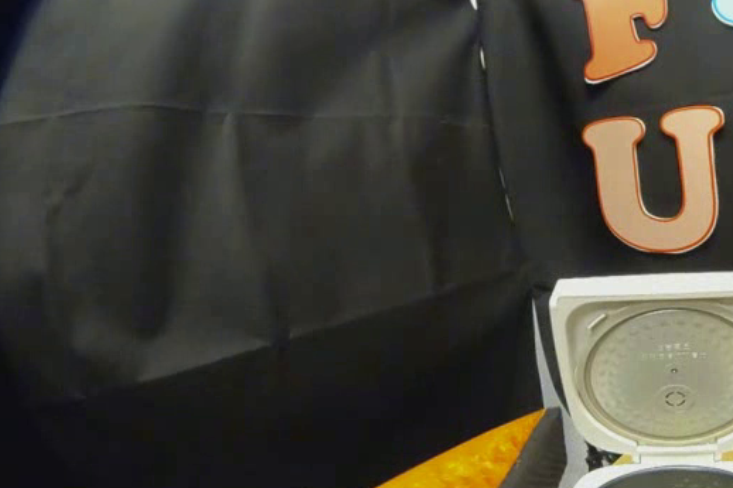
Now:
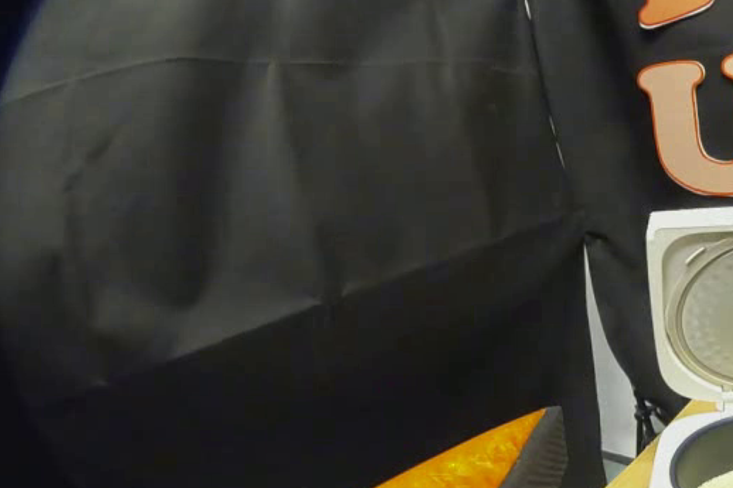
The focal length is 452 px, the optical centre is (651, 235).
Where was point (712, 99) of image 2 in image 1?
[651, 156]
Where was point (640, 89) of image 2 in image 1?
[584, 145]
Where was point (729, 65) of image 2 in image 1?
[667, 122]
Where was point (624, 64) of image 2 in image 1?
[571, 119]
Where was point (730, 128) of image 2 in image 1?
[668, 185]
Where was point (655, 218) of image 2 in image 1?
[560, 286]
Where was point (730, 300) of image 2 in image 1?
[636, 363]
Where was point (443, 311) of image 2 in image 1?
[386, 358]
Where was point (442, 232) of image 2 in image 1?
[386, 282]
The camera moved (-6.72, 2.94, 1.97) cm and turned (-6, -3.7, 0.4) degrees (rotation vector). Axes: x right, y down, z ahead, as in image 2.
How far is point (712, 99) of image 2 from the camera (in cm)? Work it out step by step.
In image 1: (651, 156)
Lens distortion: too large to triangulate
Depth ≈ 88.9 cm
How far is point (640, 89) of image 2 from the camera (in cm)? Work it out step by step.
In image 1: (584, 145)
Lens distortion: too large to triangulate
Depth ≈ 102.5 cm
